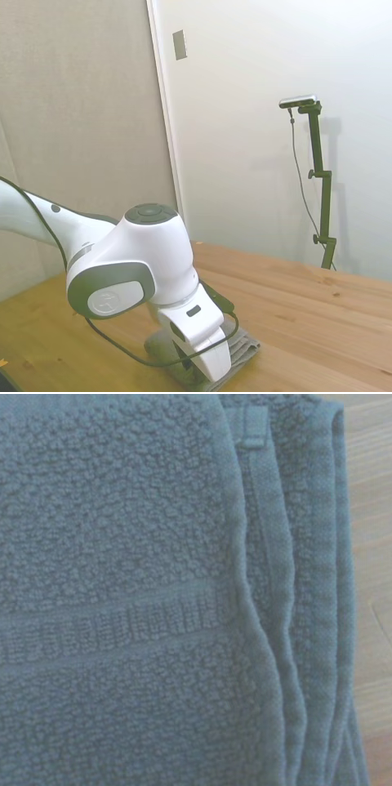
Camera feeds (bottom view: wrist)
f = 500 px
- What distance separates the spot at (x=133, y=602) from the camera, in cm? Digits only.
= 17.8
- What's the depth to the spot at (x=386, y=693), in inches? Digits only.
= 7.1
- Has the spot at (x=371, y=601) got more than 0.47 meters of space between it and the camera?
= No.
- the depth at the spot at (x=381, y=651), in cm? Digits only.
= 18.4
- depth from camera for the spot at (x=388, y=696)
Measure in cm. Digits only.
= 18.1
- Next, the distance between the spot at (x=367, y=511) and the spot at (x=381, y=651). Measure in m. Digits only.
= 0.053
